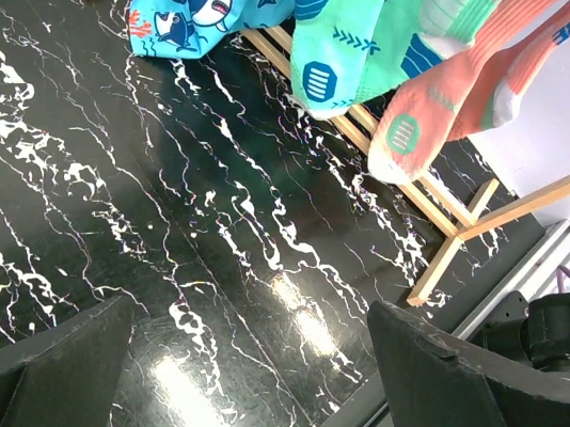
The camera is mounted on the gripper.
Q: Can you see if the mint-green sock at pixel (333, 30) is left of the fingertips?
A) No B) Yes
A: A
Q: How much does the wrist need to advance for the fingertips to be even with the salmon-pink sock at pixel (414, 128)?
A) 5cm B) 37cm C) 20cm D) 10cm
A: B
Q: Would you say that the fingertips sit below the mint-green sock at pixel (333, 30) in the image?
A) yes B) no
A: A
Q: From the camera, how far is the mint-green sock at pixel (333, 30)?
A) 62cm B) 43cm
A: B
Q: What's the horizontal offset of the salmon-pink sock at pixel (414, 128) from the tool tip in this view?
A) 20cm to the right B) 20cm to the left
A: A
